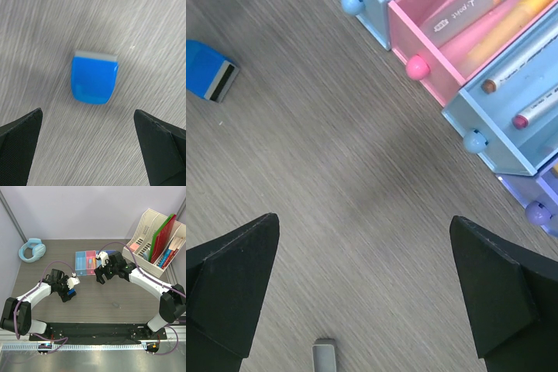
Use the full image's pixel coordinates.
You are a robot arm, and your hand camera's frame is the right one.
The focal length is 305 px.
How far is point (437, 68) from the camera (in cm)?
21.4
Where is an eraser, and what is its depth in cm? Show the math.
Pixel: (325, 359)
Edge pixels: (313, 354), (336, 354)
Apparent span = 336 − 313 = 23 px
Real span ≈ 2.3 cm
Depth = focal length × real span / apparent span = 305 × 2.3 / 23 = 30.5 cm
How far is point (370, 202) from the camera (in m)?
0.284
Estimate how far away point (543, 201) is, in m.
0.217
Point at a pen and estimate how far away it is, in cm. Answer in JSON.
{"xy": [460, 17], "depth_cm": 25.1}
